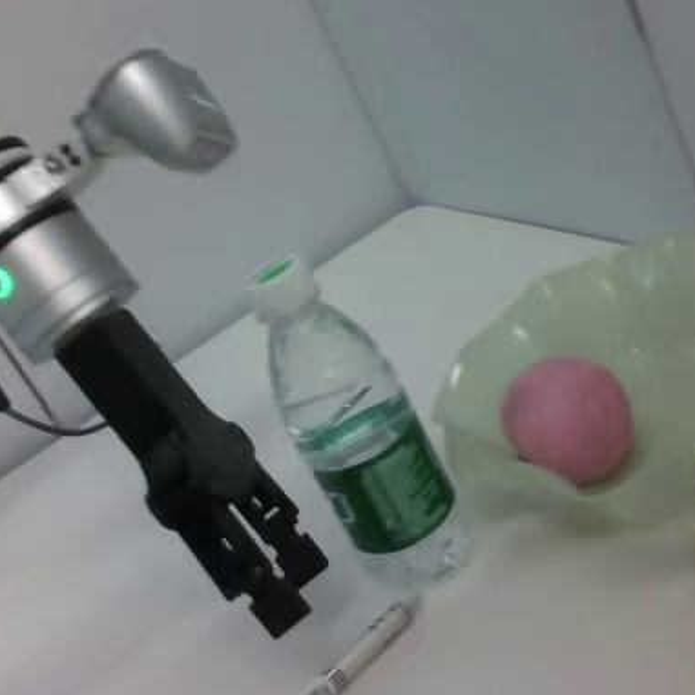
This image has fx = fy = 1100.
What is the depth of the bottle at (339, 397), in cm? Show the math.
True size: about 17.9 cm
Opposite edges: (268, 264), (435, 578)
Size in pixels = sqrt((435 - 268)^2 + (578 - 264)^2) = 356 px
Distance = focal length * true size / size in pixels = 1100 * 17.9 / 356 = 55.3 cm
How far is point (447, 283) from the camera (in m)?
0.842
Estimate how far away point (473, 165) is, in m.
0.882
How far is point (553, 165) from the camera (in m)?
0.784
